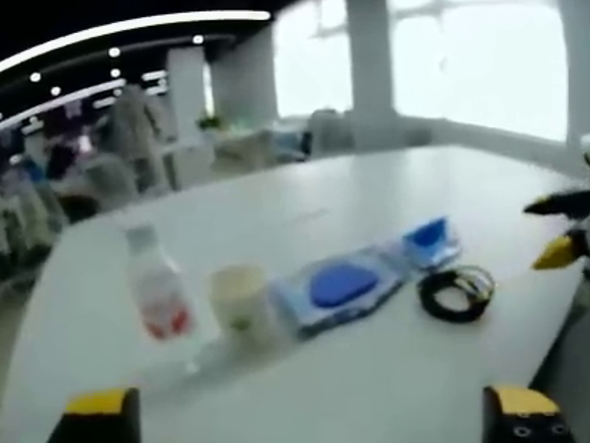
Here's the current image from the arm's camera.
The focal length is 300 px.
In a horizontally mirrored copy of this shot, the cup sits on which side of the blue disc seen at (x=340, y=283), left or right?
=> Right.
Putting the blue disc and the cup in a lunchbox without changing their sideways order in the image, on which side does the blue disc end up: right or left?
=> Right.
